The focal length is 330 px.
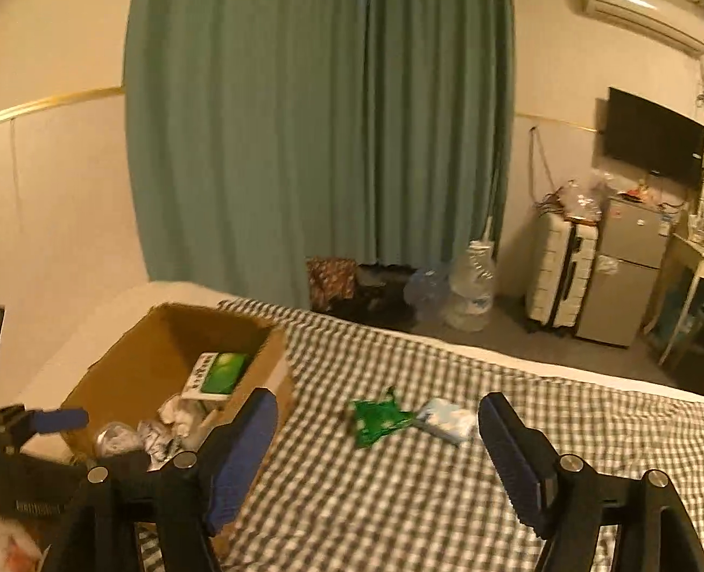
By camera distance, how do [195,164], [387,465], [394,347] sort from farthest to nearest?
[195,164] > [394,347] > [387,465]

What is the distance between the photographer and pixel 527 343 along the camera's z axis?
149.1 centimetres

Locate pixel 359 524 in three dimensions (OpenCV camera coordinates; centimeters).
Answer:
(0.3, 26.4, 30.0)

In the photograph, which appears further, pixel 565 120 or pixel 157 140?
pixel 565 120

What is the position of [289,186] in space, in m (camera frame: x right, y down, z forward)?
(-0.274, -0.433, 1.388)

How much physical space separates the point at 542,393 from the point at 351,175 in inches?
70.02

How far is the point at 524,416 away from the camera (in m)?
0.403

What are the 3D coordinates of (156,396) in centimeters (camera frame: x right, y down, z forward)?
(-31.2, 16.7, 43.7)

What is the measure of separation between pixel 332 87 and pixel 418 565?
6.265ft

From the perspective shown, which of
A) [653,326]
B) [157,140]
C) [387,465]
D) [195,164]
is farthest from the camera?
[653,326]

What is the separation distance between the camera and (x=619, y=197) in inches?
46.19

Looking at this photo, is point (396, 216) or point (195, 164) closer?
point (195, 164)

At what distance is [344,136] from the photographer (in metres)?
1.799

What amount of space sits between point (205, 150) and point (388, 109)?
1325 millimetres

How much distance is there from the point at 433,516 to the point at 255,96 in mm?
1327

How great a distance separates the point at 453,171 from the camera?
1.869 meters

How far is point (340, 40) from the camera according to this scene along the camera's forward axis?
1494mm

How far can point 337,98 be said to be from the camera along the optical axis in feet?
5.393

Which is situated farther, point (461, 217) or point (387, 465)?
point (461, 217)

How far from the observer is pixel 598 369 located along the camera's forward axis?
1264mm

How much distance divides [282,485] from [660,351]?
206.5 centimetres

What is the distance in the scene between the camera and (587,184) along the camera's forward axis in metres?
1.461

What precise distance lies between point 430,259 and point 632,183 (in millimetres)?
1410
